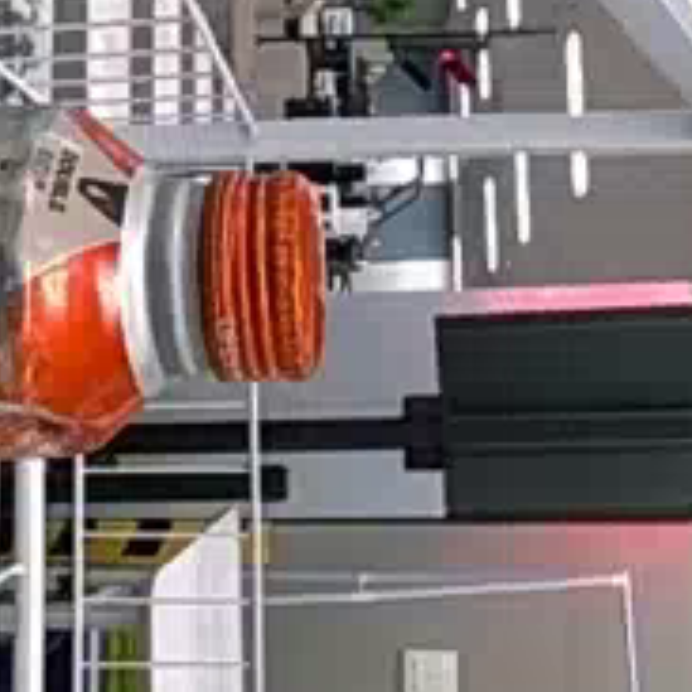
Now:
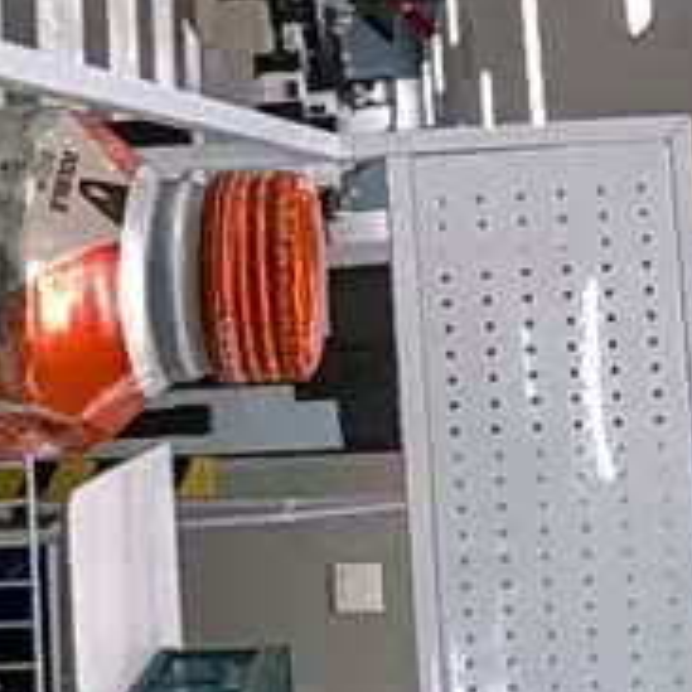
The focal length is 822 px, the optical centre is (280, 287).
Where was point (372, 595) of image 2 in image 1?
[446, 687]
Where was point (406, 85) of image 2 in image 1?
hidden
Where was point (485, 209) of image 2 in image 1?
out of view
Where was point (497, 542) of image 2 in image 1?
out of view
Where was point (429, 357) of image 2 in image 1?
out of view
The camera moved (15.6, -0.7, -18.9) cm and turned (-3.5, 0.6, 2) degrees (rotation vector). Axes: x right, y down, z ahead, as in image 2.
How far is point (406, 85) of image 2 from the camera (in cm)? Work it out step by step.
Same point in image 1: hidden, so can't triangulate
Depth ≈ 764.2 cm
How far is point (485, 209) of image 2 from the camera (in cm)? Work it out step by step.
Same point in image 1: out of view, so can't triangulate
Depth ≈ 51.2 cm
